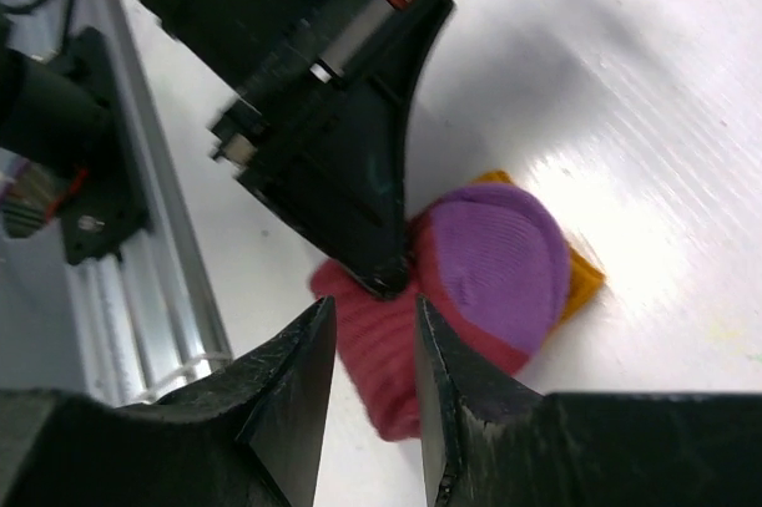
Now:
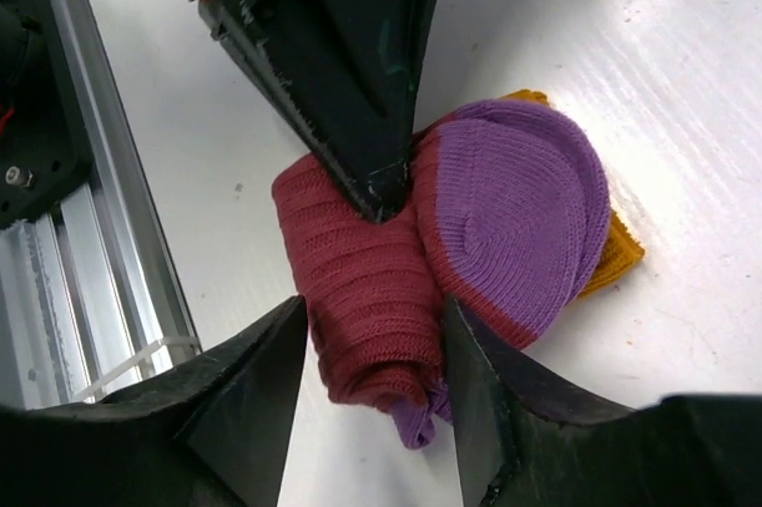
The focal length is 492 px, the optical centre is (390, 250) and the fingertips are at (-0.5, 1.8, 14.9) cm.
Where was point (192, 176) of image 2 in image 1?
[229, 224]
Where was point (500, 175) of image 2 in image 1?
[482, 240]
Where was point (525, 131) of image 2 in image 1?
[496, 205]
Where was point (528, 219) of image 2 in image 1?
[509, 269]
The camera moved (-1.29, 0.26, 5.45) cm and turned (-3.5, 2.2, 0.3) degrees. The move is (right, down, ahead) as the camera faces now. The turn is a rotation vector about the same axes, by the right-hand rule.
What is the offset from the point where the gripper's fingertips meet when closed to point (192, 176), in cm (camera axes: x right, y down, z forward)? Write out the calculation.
Same point in image 1: (229, 224)
Lens distortion: small
Without the rotation = (229, 224) rotated by (3.5, -2.2, -0.3) degrees = (207, 194)
Parallax in y = 194 - 176 = 18 px
Pixels from centre = 194 - 250 = -56 px
Depth = (focal length · move down - pixels from centre · move ahead) / parallax = (492 · 0.26 - (-56) · 5.45) / 18 = (127.92 - (-305.2)) / 18 = 433.12 / 18 = 24.1 cm
Right of the camera = (x - centre x) · depth / focal length = (192 - 390) · 24.1 / 492 = -9.7 cm
Down from the camera = (y - centre y) · depth / focal length = (176 - 250) · 24.1 / 492 = -3.6 cm
Offset = (right, down, depth) - fingertips = (-9.7, -3.6, 24.1) - (-0.5, 1.8, 14.9) = (-9.2, -5.4, 9.2) cm
Between the fingers? no
